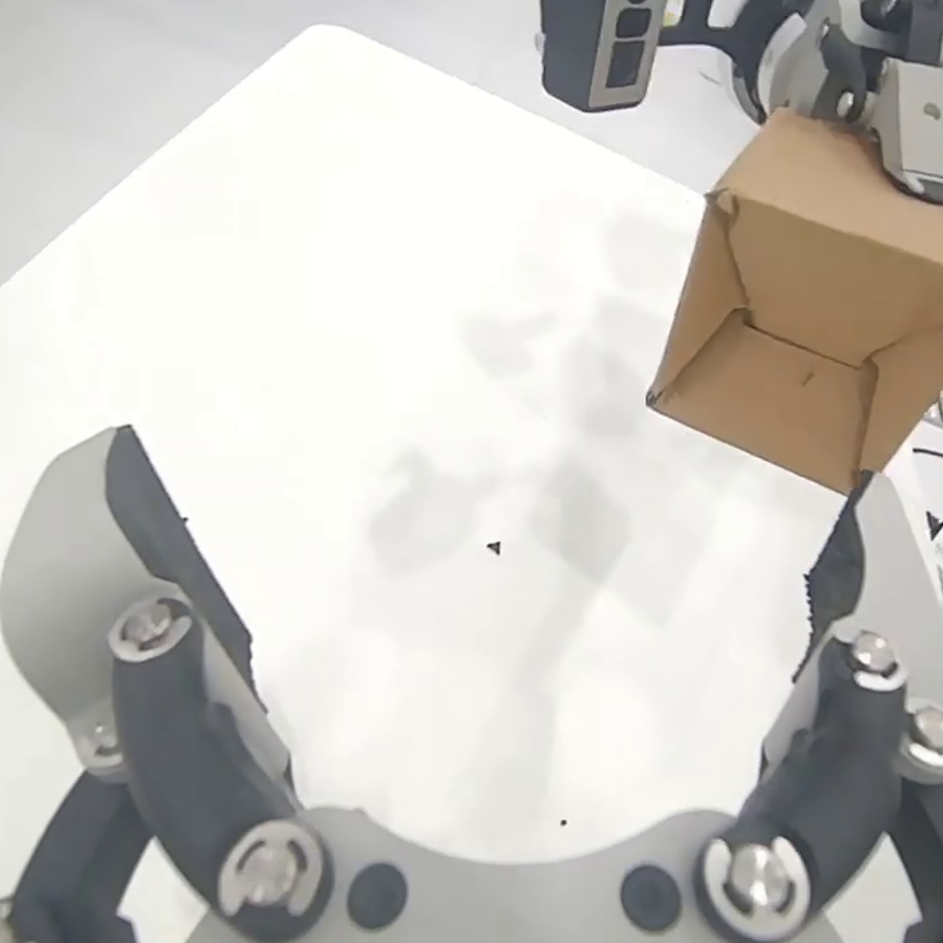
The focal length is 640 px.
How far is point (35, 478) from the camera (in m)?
0.273
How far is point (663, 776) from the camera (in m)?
0.295
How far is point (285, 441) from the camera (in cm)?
32.7
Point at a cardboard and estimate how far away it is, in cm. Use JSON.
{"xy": [831, 303], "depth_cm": 17.8}
